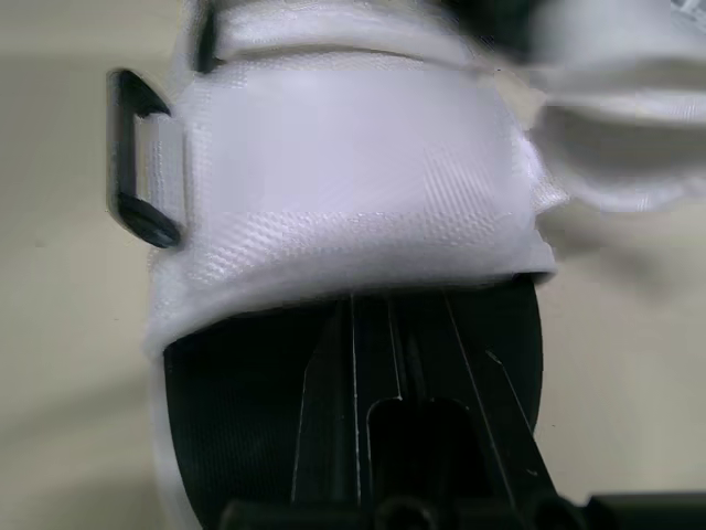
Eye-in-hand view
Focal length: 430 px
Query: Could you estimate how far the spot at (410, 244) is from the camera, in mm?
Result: 67 mm
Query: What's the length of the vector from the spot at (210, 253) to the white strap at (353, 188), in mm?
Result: 26 mm
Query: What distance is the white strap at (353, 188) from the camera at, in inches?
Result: 2.7 in
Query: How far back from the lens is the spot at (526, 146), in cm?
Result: 8.6 cm
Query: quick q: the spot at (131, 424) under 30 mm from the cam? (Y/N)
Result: N
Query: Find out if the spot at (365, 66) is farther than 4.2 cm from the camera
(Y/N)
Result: Y
